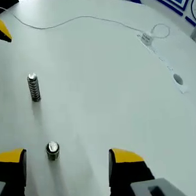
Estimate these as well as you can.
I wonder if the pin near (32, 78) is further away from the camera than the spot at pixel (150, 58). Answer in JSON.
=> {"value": false}
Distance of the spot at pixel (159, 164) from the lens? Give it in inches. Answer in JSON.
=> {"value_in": 8.2}
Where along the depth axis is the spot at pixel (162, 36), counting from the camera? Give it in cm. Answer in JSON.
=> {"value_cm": 52.6}
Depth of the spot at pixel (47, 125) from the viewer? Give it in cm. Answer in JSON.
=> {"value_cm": 19.9}
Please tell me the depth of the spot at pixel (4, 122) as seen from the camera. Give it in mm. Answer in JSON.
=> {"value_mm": 179}
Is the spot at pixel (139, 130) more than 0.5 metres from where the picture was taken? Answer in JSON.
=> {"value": false}
